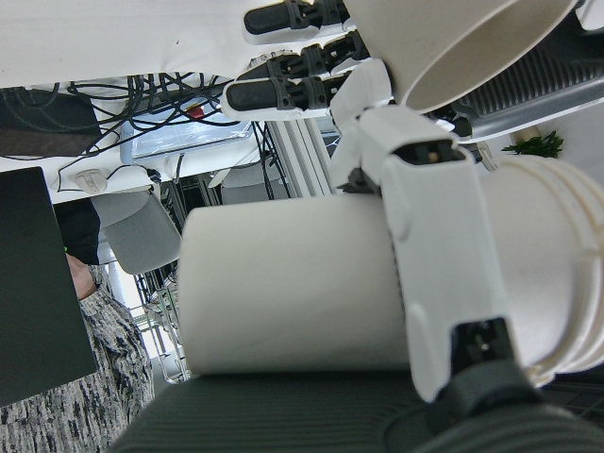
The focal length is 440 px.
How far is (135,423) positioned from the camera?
0.341ft

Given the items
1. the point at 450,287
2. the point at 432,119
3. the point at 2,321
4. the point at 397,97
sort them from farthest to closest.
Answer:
the point at 2,321 > the point at 432,119 > the point at 397,97 > the point at 450,287

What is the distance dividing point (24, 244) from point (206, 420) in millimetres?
611

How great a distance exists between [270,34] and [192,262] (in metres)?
0.239

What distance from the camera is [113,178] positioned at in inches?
41.14

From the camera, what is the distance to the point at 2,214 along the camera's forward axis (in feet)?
1.972

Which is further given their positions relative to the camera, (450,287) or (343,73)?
(343,73)

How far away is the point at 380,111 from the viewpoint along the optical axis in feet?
0.372

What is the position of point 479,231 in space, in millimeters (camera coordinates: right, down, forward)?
(35, 0, 87)

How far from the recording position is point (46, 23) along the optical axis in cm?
41.6

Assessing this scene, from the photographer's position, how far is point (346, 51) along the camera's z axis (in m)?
0.296

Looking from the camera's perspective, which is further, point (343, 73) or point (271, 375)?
point (343, 73)

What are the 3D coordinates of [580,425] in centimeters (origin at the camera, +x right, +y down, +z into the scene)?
(4.8, 3.4, 7.5)

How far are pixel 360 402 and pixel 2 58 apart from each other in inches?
20.12

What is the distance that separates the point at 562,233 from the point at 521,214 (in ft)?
0.036

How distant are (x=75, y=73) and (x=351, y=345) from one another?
524 mm

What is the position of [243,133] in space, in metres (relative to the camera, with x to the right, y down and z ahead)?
(-0.135, -0.220, 1.001)

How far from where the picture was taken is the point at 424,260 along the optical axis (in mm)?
89

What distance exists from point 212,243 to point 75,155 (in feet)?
2.294

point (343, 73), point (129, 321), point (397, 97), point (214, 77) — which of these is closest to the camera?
point (397, 97)

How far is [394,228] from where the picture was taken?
0.098 metres

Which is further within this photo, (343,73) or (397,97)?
(343,73)

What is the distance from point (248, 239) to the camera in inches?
4.73
